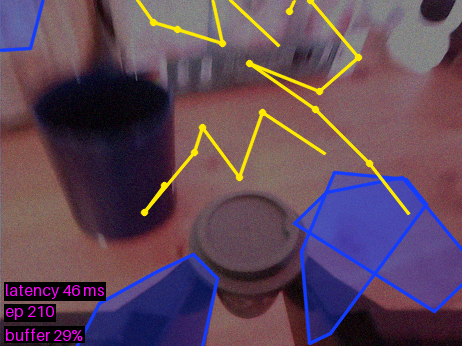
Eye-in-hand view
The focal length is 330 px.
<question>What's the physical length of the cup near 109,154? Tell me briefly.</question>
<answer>Probably 11.6 centimeters.</answer>
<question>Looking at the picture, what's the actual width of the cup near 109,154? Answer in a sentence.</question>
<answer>That'd be about 7.3 centimeters.</answer>
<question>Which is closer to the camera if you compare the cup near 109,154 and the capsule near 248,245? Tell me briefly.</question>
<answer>the capsule</answer>
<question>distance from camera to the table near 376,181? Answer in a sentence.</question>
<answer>I'd estimate 30.9 centimeters.</answer>
